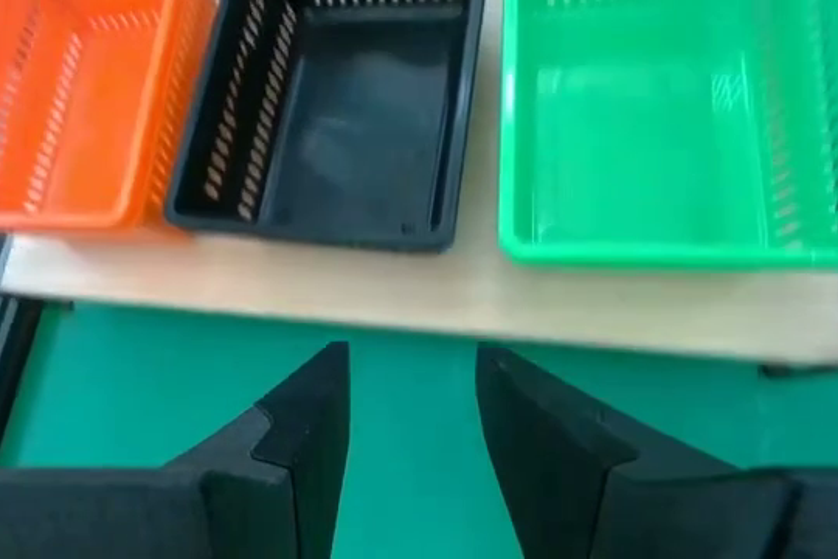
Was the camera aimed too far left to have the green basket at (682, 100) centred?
yes
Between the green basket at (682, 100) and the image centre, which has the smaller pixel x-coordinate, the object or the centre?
the centre
